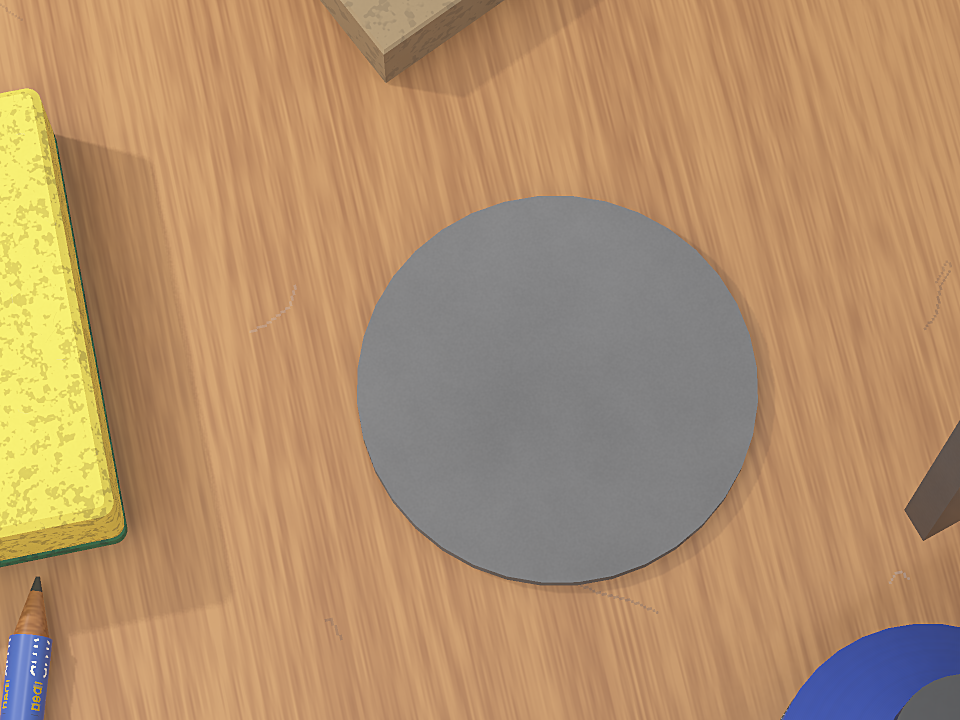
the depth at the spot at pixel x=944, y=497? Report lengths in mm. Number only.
622

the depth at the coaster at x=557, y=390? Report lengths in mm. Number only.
759

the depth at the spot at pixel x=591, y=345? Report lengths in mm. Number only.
762

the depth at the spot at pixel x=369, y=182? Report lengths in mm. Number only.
778

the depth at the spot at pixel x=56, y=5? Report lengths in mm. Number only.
791

